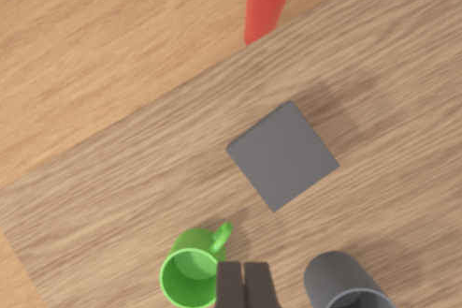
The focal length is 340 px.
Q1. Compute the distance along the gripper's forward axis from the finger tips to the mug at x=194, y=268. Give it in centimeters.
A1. About 34.5 centimeters, forward only.

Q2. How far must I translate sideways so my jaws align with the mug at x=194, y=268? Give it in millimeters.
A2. Something like 44 millimeters left.

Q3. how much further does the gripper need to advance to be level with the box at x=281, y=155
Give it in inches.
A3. That'd be 10.8 inches.

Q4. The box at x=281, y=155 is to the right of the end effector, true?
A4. Yes.

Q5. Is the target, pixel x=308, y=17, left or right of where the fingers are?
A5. Right for pixel x=308, y=17.

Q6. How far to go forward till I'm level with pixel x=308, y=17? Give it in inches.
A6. Close to 15.0 inches.

